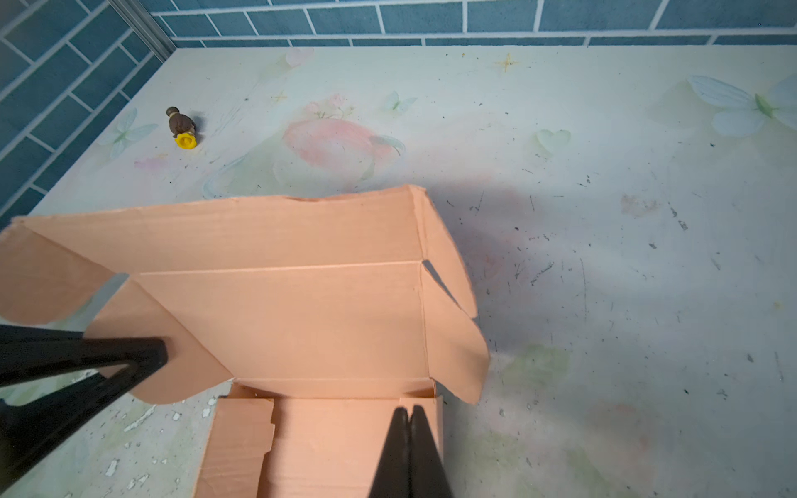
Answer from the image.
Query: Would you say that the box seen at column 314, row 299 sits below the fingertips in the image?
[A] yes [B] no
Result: [B] no
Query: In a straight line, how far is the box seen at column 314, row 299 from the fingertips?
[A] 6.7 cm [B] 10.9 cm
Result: [A] 6.7 cm
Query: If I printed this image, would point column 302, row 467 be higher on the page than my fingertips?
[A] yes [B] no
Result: [B] no
